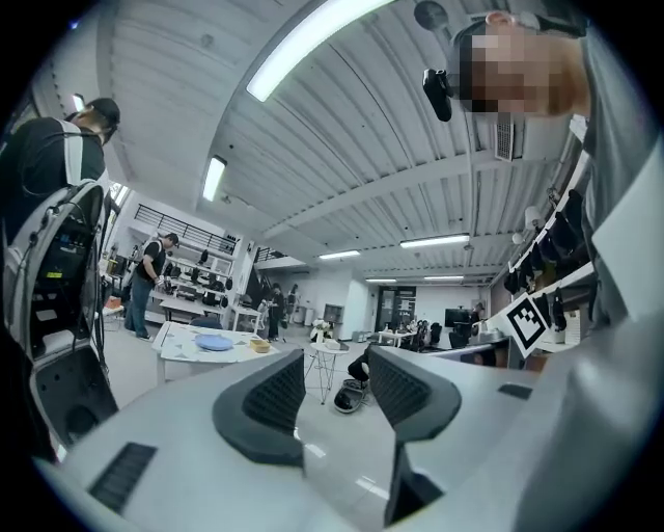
Prompt: What's the camera's distance to the spot at column 329, row 301? A rough figure will do.
Response: 5.5 m

Prompt: What's the camera's distance to the spot at column 360, row 281? A rough figure will do.
Response: 5.8 m

Prompt: What's the camera's distance to the spot at column 366, row 290? A rough figure will do.
Response: 5.9 m

Prompt: What's the camera's distance to the spot at column 460, row 214? A rough figure will do.
Response: 2.1 m

Prompt: What's the camera's distance to the spot at column 404, row 241? A rough figure will do.
Response: 2.7 m

